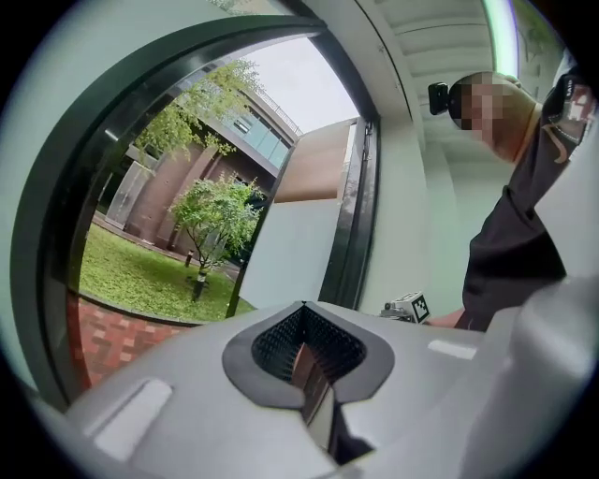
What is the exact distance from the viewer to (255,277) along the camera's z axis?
0.987 m

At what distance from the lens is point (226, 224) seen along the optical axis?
3.002m

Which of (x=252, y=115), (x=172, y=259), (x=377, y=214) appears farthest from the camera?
(x=252, y=115)

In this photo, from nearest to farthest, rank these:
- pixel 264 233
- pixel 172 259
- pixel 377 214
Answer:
1. pixel 377 214
2. pixel 264 233
3. pixel 172 259

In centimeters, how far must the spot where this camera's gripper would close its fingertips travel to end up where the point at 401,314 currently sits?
29.0

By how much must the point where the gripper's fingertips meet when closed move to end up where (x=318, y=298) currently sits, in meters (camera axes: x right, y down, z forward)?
(0.082, 0.260, 0.564)

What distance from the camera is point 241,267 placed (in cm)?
109.0

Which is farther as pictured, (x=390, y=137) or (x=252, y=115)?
(x=252, y=115)

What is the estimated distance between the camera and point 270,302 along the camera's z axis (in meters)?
0.843

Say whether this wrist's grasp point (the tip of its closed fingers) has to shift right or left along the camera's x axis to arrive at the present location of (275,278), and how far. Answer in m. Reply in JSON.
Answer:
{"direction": "left", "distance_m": 0.173}

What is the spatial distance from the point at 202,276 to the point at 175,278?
129.4cm

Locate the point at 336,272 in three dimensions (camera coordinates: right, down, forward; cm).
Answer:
(17.8, 17.9, 68.3)

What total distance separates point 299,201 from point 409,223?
0.720 meters

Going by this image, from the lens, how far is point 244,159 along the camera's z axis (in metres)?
6.748

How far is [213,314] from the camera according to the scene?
1.914 metres

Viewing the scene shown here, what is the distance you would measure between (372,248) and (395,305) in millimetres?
469

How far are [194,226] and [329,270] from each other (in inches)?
130.42

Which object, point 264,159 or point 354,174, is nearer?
point 354,174

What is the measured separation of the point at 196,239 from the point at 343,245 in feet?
11.383

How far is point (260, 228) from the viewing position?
1.142m

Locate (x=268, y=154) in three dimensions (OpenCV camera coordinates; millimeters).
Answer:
(-1900, -4791, 7444)

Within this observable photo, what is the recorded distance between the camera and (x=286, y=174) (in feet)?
4.004

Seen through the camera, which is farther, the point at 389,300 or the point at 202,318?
the point at 202,318

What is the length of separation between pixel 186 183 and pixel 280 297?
683.2 centimetres

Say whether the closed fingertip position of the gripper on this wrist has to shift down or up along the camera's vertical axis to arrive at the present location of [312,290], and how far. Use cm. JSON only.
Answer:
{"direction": "down", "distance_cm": 23.7}

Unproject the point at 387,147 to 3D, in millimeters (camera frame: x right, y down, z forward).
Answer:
(664, -692, 882)

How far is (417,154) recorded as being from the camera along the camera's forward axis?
0.745 m
